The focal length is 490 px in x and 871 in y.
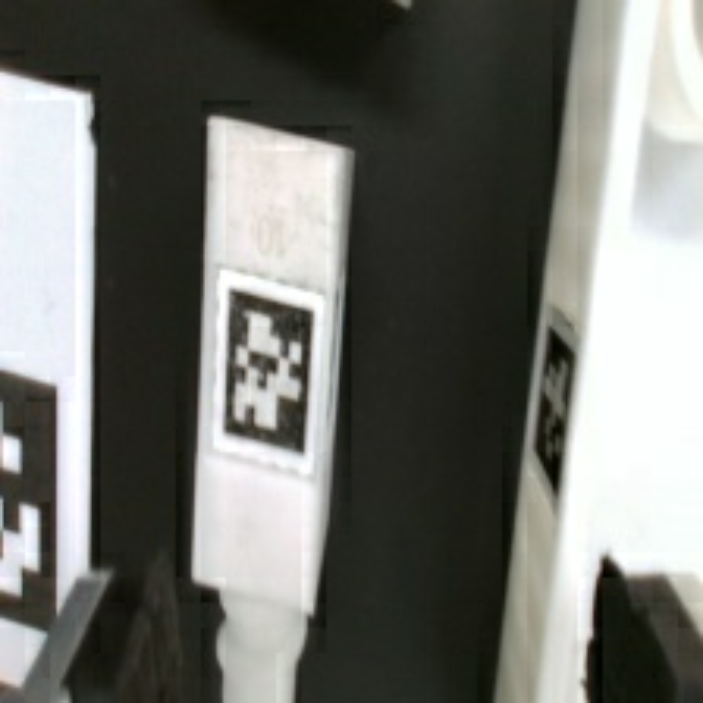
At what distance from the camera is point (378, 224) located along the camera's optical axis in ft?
0.45

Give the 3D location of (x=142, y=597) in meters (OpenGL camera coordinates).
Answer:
(-0.032, -0.021, -0.074)

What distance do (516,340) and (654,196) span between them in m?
0.04

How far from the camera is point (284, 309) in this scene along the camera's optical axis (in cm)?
11.2

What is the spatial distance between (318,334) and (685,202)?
0.324 ft

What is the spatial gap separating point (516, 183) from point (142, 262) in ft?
0.35

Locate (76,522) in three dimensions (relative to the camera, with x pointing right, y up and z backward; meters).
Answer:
(-0.087, -0.031, -0.154)

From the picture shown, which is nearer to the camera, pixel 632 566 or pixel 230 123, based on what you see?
pixel 230 123

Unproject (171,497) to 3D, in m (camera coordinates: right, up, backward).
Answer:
(-0.057, -0.026, -0.152)

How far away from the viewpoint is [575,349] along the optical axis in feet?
0.37

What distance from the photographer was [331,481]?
0.477 feet

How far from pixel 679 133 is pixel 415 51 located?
6.4cm

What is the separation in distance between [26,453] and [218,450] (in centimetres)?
7.7

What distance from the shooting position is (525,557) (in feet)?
0.44

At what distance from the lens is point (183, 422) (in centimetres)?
14.8

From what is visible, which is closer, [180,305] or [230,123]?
[230,123]

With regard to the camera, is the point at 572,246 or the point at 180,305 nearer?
the point at 572,246

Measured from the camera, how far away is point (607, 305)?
0.11m

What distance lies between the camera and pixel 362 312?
0.14m

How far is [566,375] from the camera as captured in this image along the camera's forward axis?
0.382 feet

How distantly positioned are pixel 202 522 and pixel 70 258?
64 mm
